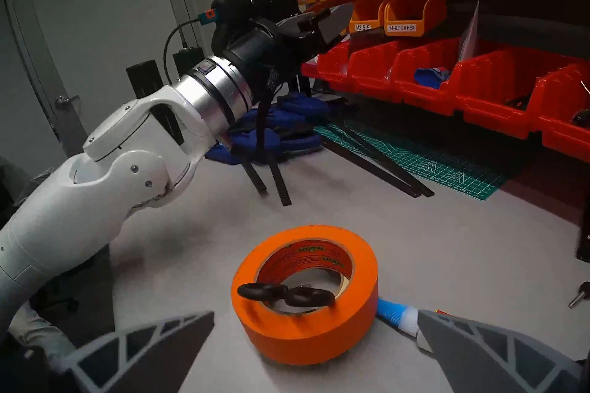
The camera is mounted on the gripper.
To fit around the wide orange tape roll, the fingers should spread 10.9cm.
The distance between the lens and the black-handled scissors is 19.5cm.
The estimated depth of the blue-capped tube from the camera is 24.5cm.
